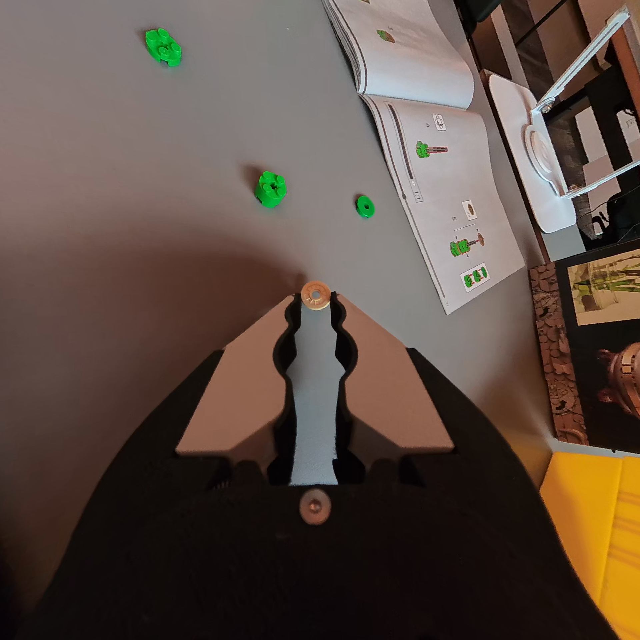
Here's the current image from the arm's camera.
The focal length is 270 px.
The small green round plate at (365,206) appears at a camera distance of 198 millimeters.
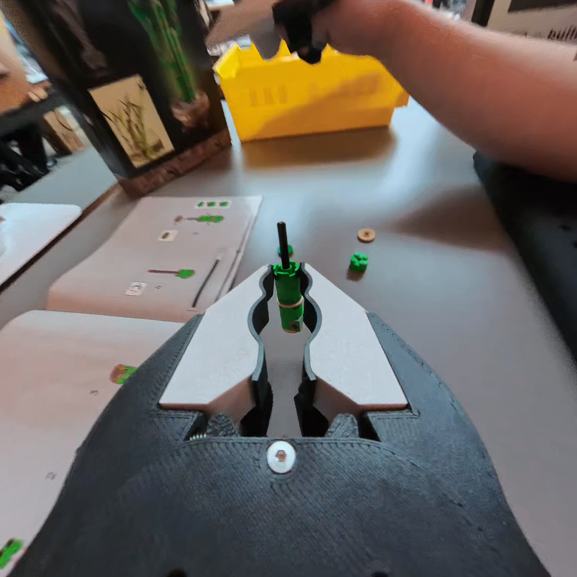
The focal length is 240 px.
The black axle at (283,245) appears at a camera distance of 132 millimeters.
